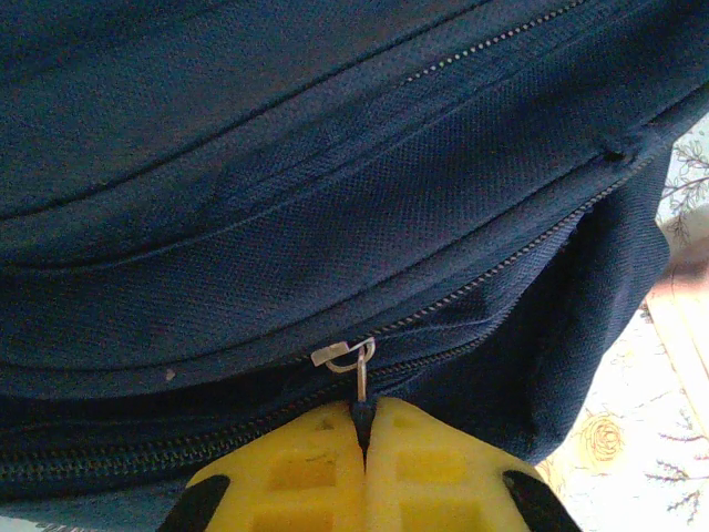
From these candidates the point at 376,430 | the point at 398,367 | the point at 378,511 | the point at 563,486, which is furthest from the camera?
the point at 563,486

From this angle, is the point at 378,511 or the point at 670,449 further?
the point at 670,449

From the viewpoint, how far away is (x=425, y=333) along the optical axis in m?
0.101

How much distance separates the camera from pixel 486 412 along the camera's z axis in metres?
0.112

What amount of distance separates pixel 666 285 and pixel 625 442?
77mm

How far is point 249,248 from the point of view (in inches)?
3.52

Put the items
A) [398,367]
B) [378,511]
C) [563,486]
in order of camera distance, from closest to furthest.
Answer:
1. [378,511]
2. [398,367]
3. [563,486]

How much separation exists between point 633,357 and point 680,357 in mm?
28

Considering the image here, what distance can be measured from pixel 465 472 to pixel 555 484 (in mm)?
139

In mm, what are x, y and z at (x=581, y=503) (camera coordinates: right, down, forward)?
(91, 97, 175)

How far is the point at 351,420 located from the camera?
0.268 feet

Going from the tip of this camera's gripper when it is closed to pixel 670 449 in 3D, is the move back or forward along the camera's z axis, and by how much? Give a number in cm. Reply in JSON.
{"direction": "forward", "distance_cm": 9.7}

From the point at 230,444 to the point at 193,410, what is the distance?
0.011m

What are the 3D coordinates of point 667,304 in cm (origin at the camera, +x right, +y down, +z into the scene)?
(14.6, 1.8, 20.2)

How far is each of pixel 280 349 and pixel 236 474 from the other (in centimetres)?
2.4

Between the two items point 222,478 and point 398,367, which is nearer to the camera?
point 222,478

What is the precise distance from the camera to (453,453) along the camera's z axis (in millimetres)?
70

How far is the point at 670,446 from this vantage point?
19.1cm

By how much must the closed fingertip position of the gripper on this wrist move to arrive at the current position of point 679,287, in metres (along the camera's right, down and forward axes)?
(0.153, -0.024, 0.112)

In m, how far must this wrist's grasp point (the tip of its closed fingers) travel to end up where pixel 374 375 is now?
0.011

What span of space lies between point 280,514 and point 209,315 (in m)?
0.038

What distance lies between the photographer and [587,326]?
0.391 ft

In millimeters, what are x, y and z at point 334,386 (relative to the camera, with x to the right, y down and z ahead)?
(-5, 25, 92)

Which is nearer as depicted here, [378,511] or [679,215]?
[378,511]

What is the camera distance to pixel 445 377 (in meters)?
0.113

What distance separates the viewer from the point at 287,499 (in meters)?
0.059

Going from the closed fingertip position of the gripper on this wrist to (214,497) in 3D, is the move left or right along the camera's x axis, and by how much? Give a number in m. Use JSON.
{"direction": "left", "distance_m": 0.022}
